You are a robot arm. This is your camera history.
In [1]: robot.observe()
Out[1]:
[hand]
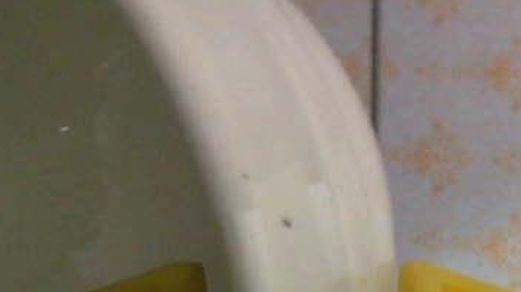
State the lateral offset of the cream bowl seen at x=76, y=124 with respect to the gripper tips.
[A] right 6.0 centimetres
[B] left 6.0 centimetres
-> [B] left 6.0 centimetres
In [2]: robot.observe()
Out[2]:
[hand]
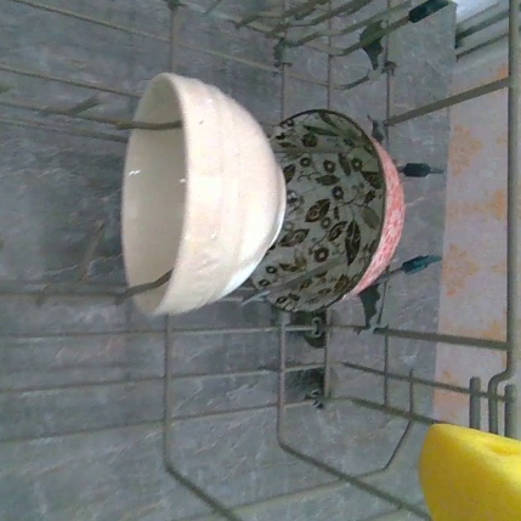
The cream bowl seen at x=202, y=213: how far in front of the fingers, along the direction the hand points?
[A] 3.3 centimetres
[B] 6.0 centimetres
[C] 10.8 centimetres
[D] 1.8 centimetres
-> [C] 10.8 centimetres
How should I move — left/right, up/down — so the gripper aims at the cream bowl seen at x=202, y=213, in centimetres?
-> right 0.3 centimetres / up 1.1 centimetres
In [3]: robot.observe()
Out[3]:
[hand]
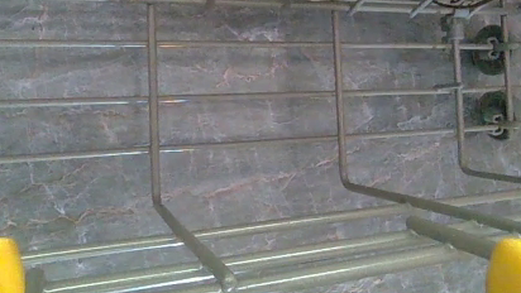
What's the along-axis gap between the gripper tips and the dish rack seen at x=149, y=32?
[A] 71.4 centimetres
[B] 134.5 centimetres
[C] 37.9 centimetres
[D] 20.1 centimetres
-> [D] 20.1 centimetres
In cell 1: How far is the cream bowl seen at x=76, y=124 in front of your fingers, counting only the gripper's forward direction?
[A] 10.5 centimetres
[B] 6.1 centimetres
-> [B] 6.1 centimetres
